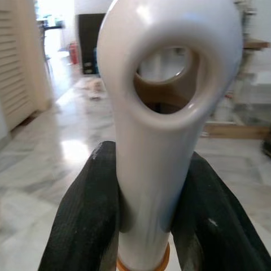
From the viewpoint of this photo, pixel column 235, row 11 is 78 mm away.
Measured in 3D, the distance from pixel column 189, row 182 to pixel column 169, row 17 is 50 mm.
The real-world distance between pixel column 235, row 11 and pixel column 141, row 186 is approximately 65 mm.
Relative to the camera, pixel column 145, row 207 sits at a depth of 68 mm.
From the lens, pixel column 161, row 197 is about 66 mm away.
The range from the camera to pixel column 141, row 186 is 63 mm.
